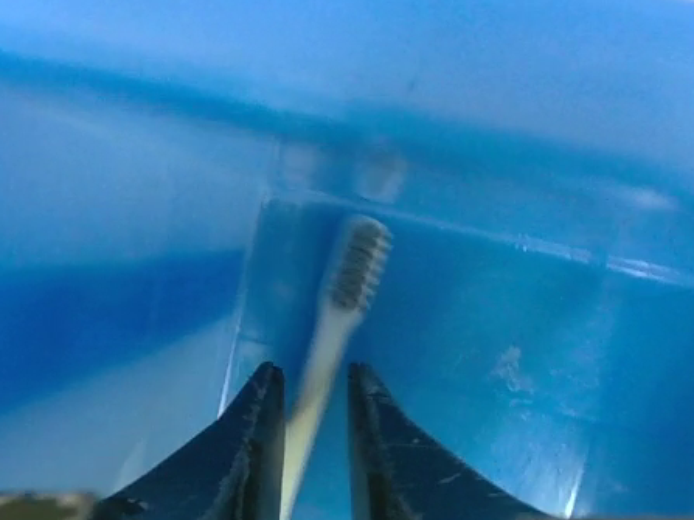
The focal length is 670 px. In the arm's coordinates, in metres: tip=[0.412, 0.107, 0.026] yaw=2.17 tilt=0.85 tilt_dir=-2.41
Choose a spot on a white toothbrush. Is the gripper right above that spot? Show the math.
White toothbrush: at (365, 236)
Where the gripper would land: (318, 378)
Gap right in the picture ~ 0.011 m
Gap up in the picture ~ 0.032 m
Picture right, in the arm's axes = (cos(yaw), sin(yaw)) = (cos(2.17), sin(2.17)) = (-0.564, 0.826)
Picture up, in the arm's axes = (-sin(yaw), cos(yaw)) = (-0.826, -0.564)
Move = gap right * picture right + gap up * picture up = 0.011 * (-0.564, 0.826) + 0.032 * (-0.826, -0.564) = (-0.033, -0.009) m
New position = tip + move = (0.412, 0.107) + (-0.033, -0.009) = (0.379, 0.098) m
Distance to move = sqrt((-0.033)**2 + (-0.009)**2) = 0.034 m
Lined up (within 0.02 m)? 0.034 >= 0.02, so no
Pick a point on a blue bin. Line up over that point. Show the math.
Blue bin: at (626, 368)
Where the gripper would land: (318, 378)
Gap right in the picture ~ 0.068 m
Gap up in the picture ~ 0.003 m
Picture right, in the arm's axes = (cos(yaw), sin(yaw)) = (cos(2.17), sin(2.17)) = (-0.564, 0.826)
Picture up, in the arm's axes = (-sin(yaw), cos(yaw)) = (-0.826, -0.564)
Move = gap right * picture right + gap up * picture up = 0.068 * (-0.564, 0.826) + 0.003 * (-0.826, -0.564) = (-0.041, 0.054) m
New position = tip + move = (0.412, 0.107) + (-0.041, 0.054) = (0.371, 0.161) m
Distance to move = sqrt((-0.041)**2 + 0.054**2) = 0.068 m
Lined up to begin with (within 0.02 m)? 0.068 >= 0.02, so no
